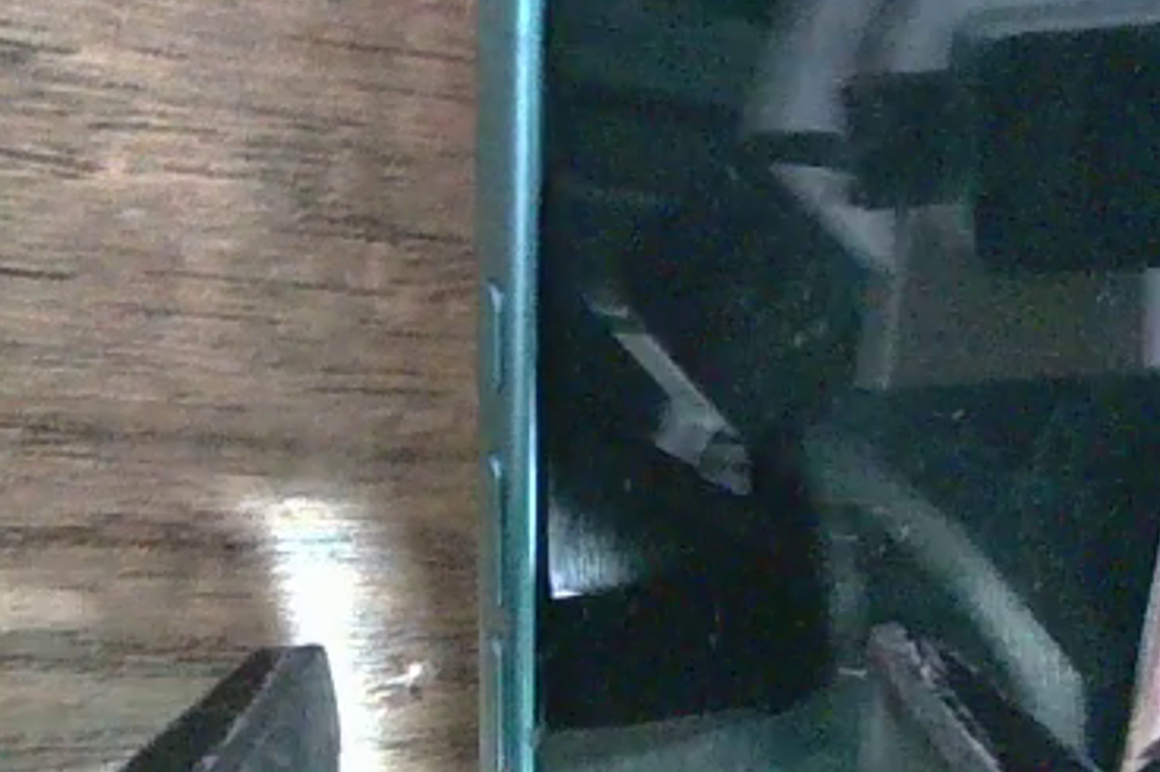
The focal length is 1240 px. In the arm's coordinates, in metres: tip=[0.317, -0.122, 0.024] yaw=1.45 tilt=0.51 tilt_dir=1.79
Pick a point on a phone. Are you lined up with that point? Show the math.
Phone: pixel (884, 285)
Going straight down, the gripper lands at: (593, 707)
Offset right in the picture: about 0.023 m
Offset up in the picture: about 0.032 m
Picture right, in the arm's axes = (cos(yaw), sin(yaw)) = (cos(1.45), sin(1.45)) = (0.121, 0.993)
Picture up, in the arm's axes = (-sin(yaw), cos(yaw)) = (-0.993, 0.121)
Move = offset right * picture right + offset up * picture up = 0.023 * (0.121, 0.993) + 0.032 * (-0.993, 0.121) = (-0.029, 0.027) m
New position = tip + move = (0.317, -0.122) + (-0.029, 0.027) = (0.288, -0.095) m
Distance to move = sqrt((-0.029)^2 + 0.027^2) = 0.040 m
Lined up (within 0.02 m)? 0.040 >= 0.02, so no
